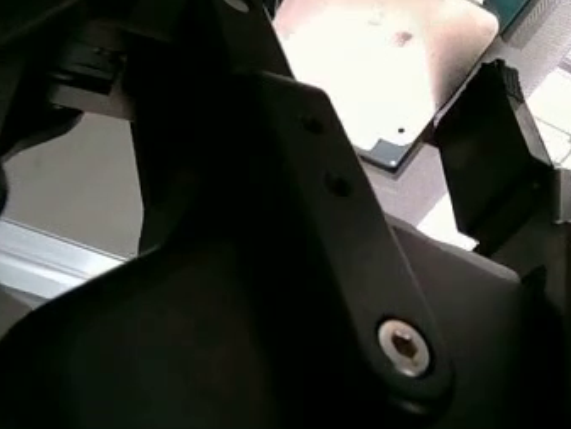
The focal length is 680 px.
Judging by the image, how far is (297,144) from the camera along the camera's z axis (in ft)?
0.284

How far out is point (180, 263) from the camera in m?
0.078

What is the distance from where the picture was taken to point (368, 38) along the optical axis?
5.31 inches

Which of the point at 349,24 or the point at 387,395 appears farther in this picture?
the point at 349,24

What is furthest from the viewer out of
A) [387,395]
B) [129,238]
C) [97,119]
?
[129,238]

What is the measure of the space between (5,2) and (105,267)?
142 mm

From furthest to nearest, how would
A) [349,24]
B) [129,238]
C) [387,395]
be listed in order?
[129,238] > [349,24] > [387,395]

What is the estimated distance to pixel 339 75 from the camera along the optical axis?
142mm

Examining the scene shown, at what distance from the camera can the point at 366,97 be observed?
0.477 feet

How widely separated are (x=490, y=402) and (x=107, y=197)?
135 mm

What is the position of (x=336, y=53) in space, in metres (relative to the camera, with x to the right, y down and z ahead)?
(0.011, -0.034, 0.138)

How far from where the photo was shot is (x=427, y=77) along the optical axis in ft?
0.462

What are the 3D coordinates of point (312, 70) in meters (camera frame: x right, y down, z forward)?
(0.006, -0.031, 0.141)

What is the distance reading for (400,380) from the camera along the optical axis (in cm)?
6.6

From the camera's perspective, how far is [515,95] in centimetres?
13.7

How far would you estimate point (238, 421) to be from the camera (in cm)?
6.7

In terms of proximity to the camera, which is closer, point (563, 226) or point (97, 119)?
point (563, 226)

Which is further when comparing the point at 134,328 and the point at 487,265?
the point at 487,265

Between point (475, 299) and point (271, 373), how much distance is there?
3.5 centimetres

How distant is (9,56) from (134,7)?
0.086 ft

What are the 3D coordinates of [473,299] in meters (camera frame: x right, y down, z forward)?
(0.026, 0.012, 0.092)

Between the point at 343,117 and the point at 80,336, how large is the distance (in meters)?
0.096

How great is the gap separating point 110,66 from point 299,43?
0.142 feet
